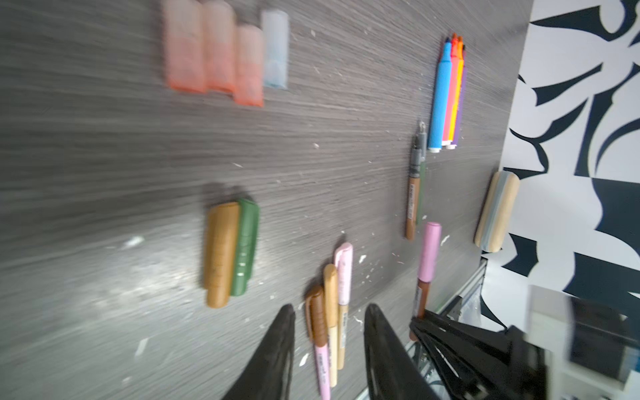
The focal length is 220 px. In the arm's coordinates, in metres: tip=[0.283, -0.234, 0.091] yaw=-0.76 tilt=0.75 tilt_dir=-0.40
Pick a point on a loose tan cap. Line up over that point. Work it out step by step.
Loose tan cap: at (222, 252)
Where the gripper would land: (254, 255)
Offset right in the picture ≈ -0.020 m
Offset up in the picture ≈ 0.011 m
Picture right, in the arm's axes = (cos(yaw), sin(yaw)) = (cos(-0.76), sin(-0.76)) = (0.725, -0.689)
Picture up, in the arm's axes = (-sin(yaw), cos(yaw)) = (0.689, 0.725)
Move = offset right × picture right + offset up × picture up = -0.020 × (0.725, -0.689) + 0.011 × (0.689, 0.725) = (-0.007, 0.022) m
Target = tip + move = (0.283, -0.234) + (-0.007, 0.022) = (0.276, -0.212) m
Length of the move = √((-0.007)² + 0.022²) = 0.023 m
Lined up to begin with (within 0.02 m)? 0.023 ≥ 0.02, so no
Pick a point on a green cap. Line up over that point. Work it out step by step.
Green cap: at (247, 246)
Where the gripper would land: (254, 255)
Offset right in the picture ≈ -0.005 m
Offset up in the picture ≈ 0.009 m
Picture right, in the arm's axes = (cos(yaw), sin(yaw)) = (cos(-0.76), sin(-0.76)) = (0.725, -0.689)
Picture up, in the arm's axes = (-sin(yaw), cos(yaw)) = (0.689, 0.725)
Move = offset right × picture right + offset up × picture up = -0.005 × (0.725, -0.689) + 0.009 × (0.689, 0.725) = (0.003, 0.010) m
Target = tip + move = (0.283, -0.234) + (0.003, 0.010) = (0.286, -0.224) m
Length of the move = √(0.003² + 0.010²) = 0.010 m
Lined up to begin with (within 0.02 m)? 0.010 < 0.02, so yes
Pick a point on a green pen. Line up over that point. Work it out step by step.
Green pen: at (420, 199)
Where the gripper would land: (254, 255)
Offset right in the picture ≈ 0.216 m
Offset up in the picture ≈ -0.003 m
Picture right, in the arm's axes = (cos(yaw), sin(yaw)) = (cos(-0.76), sin(-0.76)) = (0.725, -0.689)
Picture up, in the arm's axes = (-sin(yaw), cos(yaw)) = (0.689, 0.725)
Move = offset right × picture right + offset up × picture up = 0.216 × (0.725, -0.689) + (-0.003) × (0.689, 0.725) = (0.155, -0.151) m
Target = tip + move = (0.283, -0.234) + (0.155, -0.151) = (0.438, -0.385) m
Length of the move = √(0.155² + (-0.151)²) = 0.216 m
Lined up to begin with (within 0.02 m)? 0.216 ≥ 0.02, so no
